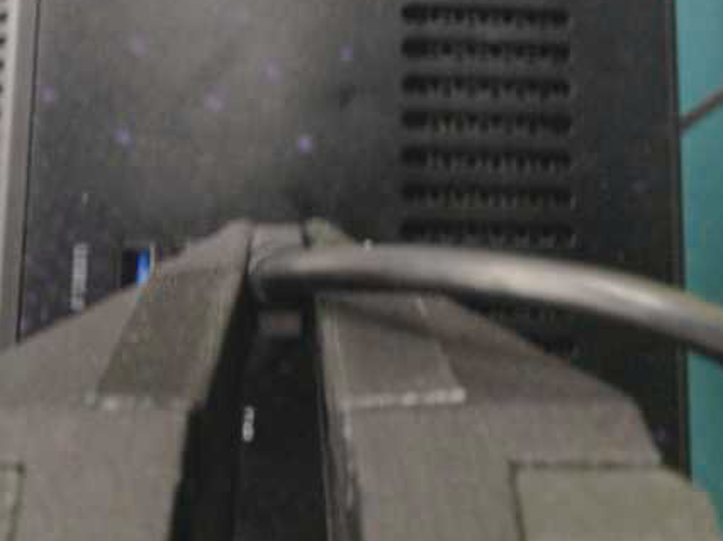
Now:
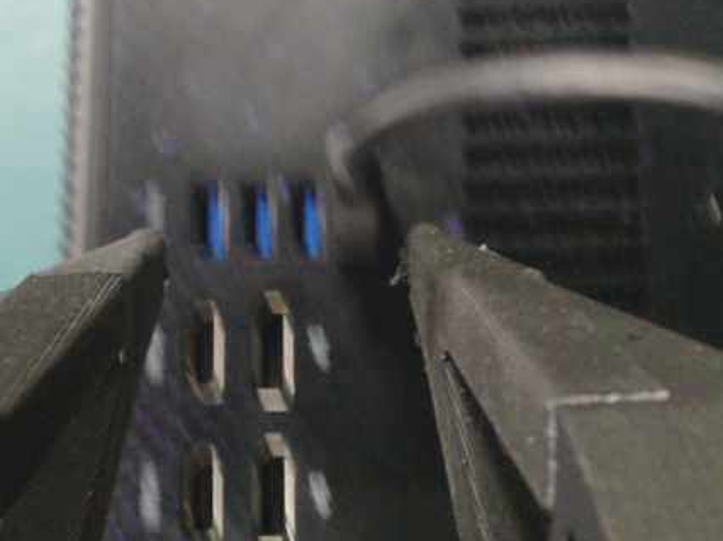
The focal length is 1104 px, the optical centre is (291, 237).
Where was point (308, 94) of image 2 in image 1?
[242, 151]
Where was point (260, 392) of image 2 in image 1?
moved
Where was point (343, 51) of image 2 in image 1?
[281, 108]
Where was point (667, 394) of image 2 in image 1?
on the gripper
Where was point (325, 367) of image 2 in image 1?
[248, 439]
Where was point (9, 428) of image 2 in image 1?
on the gripper
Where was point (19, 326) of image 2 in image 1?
on the gripper
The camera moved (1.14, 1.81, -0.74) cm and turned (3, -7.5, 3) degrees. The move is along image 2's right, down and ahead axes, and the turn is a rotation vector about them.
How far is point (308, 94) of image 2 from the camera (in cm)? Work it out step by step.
Same point in image 1: (242, 151)
Lens distortion: small
With the camera's turn undone = (242, 151) rotated by (-3, 7.5, -3) degrees = (384, 208)
Shift in y = 208 − 94 = 114 px
Pixels from centre = 208 − 237 = -29 px
Depth = (focal length × move down − pixels from centre × move ahead) ÷ shift = (1104 × 1.81 − (-29) × (-0.74)) ÷ 114 = (1998.24 − 21.46) ÷ 114 = 1976.78 ÷ 114 = 17.3 cm
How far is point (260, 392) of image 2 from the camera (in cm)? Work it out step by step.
Same point in image 1: it moved, so can't triangulate
Depth by eye ≈ 16.6 cm
